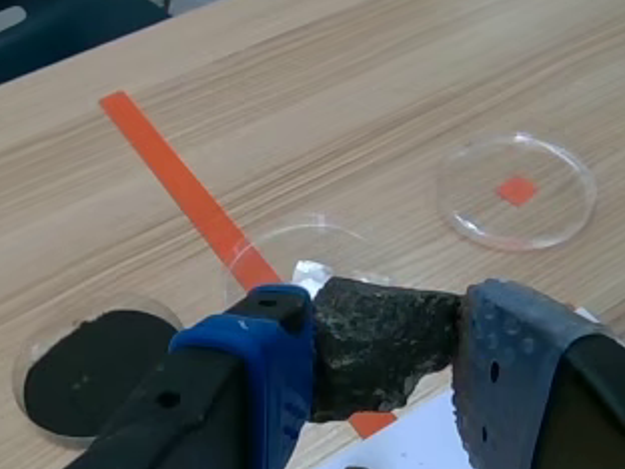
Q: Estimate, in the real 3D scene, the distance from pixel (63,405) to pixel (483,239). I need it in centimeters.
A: 24.0
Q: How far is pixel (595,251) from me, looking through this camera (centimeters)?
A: 43.1
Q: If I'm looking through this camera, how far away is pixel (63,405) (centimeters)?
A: 37.9
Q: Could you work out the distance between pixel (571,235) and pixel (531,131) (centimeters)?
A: 9.2
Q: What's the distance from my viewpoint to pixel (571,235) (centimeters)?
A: 44.0
